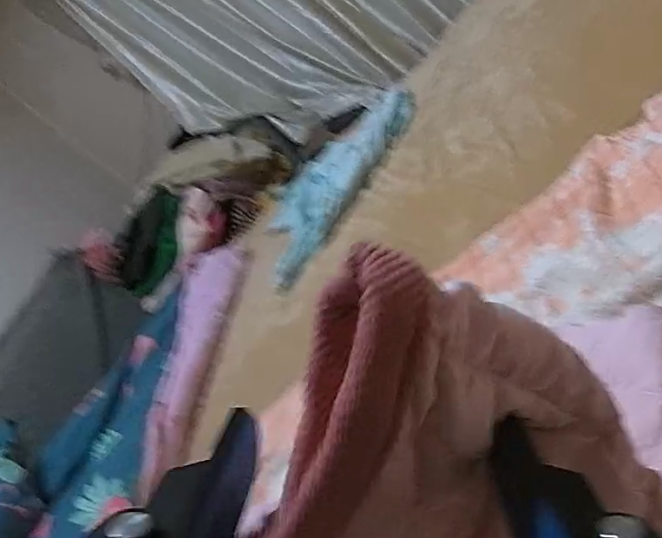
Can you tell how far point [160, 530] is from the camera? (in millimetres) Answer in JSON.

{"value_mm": 74}

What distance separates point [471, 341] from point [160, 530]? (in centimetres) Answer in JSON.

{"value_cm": 6.8}

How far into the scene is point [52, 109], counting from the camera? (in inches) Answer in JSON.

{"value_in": 112.8}

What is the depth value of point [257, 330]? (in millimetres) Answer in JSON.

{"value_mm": 1166}

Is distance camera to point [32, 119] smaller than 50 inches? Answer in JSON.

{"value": false}

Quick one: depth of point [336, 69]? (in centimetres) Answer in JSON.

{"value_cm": 254.4}

